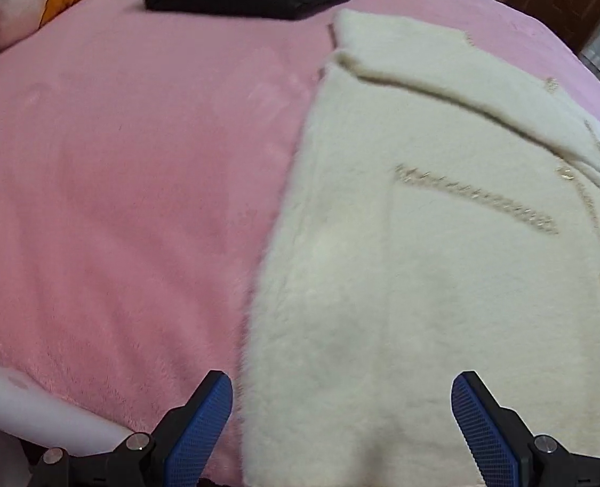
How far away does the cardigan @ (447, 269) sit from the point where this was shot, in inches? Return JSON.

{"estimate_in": 7.1}

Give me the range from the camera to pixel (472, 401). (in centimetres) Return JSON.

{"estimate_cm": 8.2}

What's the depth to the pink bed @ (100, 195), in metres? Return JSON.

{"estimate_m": 0.191}

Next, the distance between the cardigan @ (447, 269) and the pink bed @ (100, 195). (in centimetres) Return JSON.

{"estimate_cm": 22.7}

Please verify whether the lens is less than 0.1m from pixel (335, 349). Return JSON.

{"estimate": false}

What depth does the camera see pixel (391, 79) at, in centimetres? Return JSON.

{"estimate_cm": 28.6}

